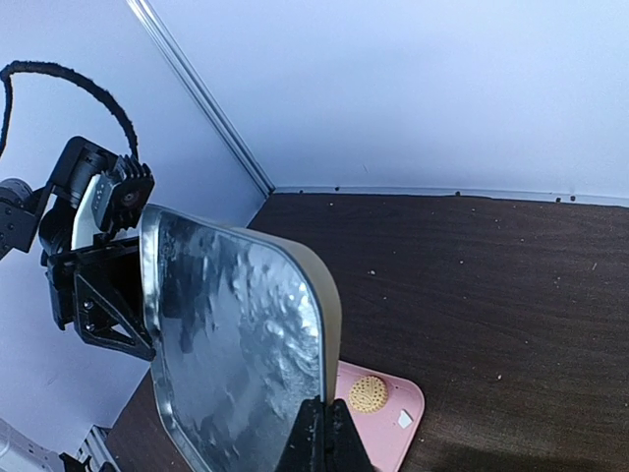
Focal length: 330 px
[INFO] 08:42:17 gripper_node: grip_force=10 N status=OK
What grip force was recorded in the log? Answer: 10 N
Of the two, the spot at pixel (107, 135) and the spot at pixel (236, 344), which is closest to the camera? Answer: the spot at pixel (236, 344)
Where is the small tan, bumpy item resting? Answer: It is on the pink tray, next to a small white piece.
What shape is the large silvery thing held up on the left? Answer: It is a shallow rectangle with rounded corners.
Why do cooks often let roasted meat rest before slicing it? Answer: Resting helps the meat hold on to its juices when it is cut.
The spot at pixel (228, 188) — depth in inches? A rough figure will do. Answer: 31in
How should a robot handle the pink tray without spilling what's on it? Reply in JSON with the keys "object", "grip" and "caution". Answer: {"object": "pink tray", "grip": "hold it by the rim", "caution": "keep it level so the items on it don't slide off"}
